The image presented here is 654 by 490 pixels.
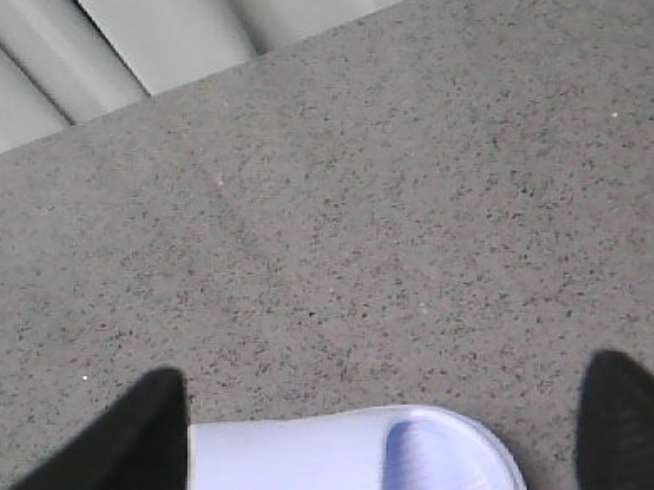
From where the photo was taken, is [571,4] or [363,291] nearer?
[363,291]

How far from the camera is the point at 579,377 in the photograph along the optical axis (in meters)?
0.339

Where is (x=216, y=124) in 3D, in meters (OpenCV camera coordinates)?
(-0.080, -0.088, 0.599)

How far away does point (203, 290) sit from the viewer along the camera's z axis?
484 millimetres

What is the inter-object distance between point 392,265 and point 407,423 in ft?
0.374

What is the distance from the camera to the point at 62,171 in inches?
25.59

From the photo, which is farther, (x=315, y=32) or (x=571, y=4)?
(x=315, y=32)

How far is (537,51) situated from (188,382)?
28.3cm

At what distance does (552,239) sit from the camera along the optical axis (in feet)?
1.289

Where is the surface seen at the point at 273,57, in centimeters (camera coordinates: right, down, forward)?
(-4.1, -14.5, 62.9)

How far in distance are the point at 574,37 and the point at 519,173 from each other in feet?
0.373

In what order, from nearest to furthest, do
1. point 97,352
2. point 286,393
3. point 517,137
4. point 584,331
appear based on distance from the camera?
point 584,331 < point 286,393 < point 517,137 < point 97,352

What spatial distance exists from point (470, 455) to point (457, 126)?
0.227 m

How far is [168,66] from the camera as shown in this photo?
0.651 meters

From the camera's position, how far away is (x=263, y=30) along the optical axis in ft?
2.109

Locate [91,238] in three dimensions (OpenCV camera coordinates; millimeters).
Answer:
(-159, -5, 571)

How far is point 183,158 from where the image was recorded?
590 millimetres

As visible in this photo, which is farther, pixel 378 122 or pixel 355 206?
pixel 378 122

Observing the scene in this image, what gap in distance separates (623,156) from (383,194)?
134mm

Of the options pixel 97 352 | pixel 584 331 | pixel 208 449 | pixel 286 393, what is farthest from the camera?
pixel 97 352

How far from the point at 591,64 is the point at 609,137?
66 millimetres

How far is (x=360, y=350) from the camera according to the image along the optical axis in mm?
401

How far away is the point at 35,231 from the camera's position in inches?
23.84
